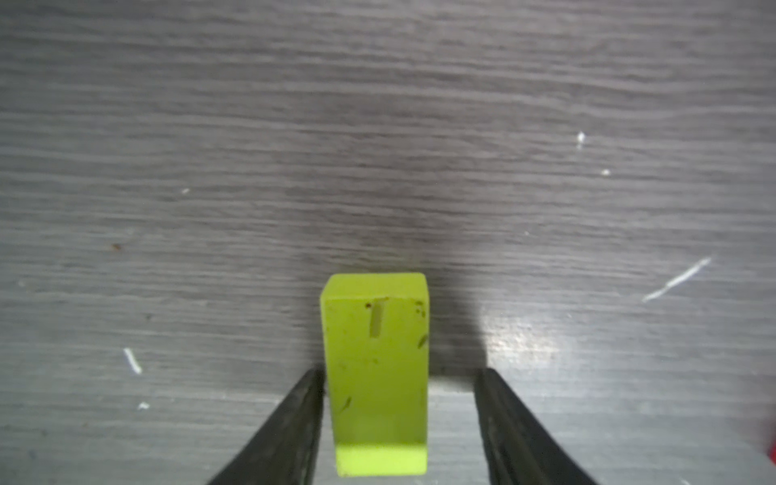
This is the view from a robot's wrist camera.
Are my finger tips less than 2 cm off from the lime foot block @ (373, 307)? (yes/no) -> No
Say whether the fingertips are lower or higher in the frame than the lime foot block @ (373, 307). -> Lower
